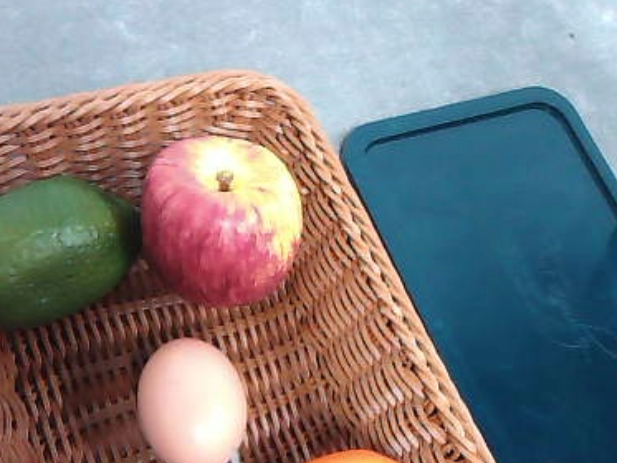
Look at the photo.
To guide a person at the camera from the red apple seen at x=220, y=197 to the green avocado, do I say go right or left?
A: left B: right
A
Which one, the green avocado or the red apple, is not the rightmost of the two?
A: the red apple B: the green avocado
B
